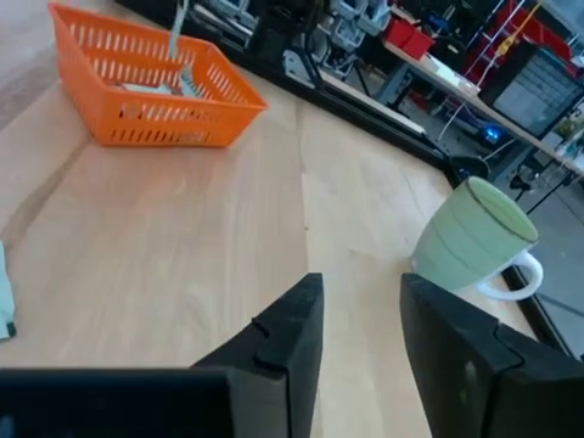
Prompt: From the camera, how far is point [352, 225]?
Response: About 409 mm.

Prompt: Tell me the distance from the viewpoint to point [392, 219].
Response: About 462 mm.

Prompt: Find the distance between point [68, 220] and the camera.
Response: About 251 mm.

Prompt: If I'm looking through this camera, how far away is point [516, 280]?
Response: About 482 mm.

